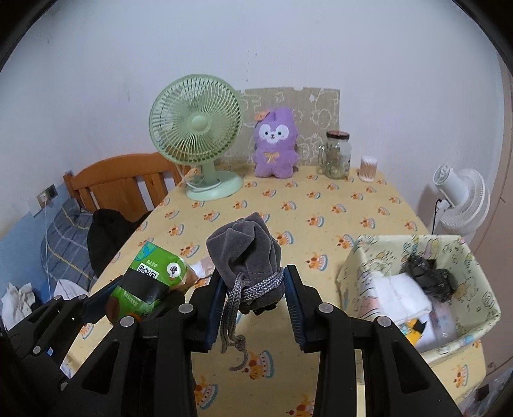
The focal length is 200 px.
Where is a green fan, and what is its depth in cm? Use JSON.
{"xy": [198, 135], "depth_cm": 38.7}
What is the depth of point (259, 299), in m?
0.104
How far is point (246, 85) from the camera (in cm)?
54.0
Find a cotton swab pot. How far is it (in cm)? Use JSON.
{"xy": [366, 168], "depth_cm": 52.8}
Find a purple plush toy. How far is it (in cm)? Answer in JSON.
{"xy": [275, 143], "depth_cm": 55.2}
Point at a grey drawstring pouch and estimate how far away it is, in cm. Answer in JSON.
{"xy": [247, 256], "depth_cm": 10.5}
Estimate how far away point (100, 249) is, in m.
0.639
